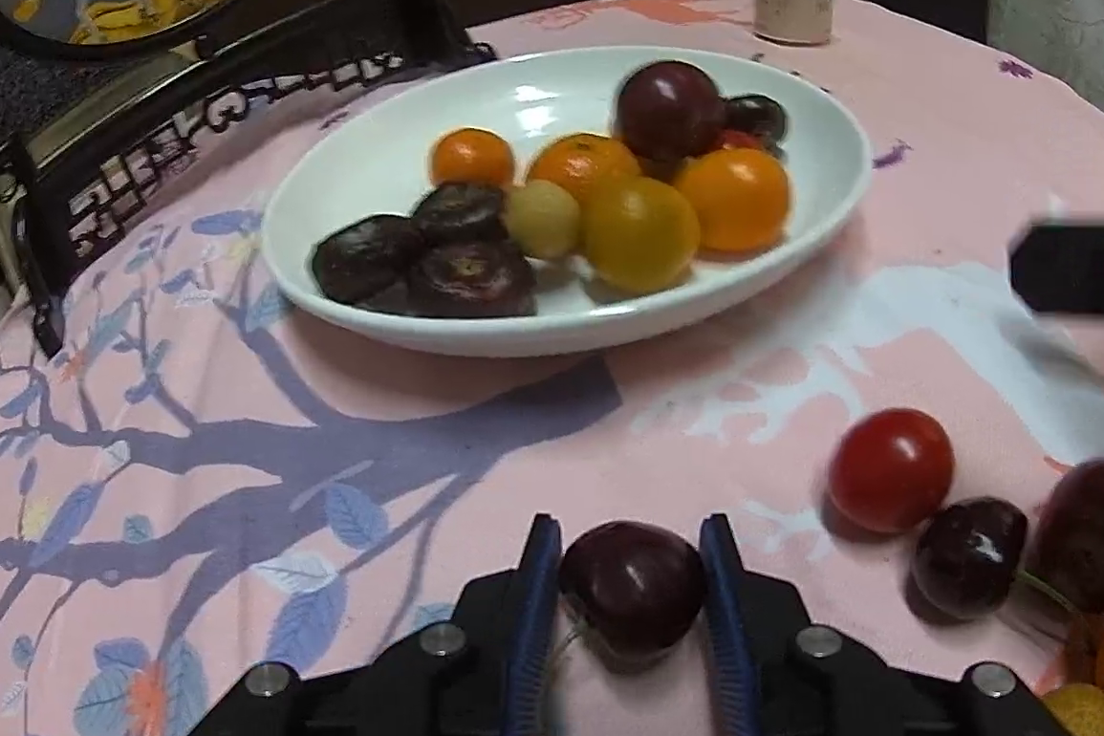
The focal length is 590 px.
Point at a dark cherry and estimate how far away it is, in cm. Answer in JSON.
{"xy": [632, 582], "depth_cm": 10.7}
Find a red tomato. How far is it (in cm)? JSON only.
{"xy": [891, 468], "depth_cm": 12.3}
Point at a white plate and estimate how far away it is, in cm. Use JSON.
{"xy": [829, 222], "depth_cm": 16.5}
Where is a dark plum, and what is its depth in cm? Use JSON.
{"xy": [1100, 535], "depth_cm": 9.6}
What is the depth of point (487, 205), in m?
0.200
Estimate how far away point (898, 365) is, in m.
0.175
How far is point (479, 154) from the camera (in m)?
0.220
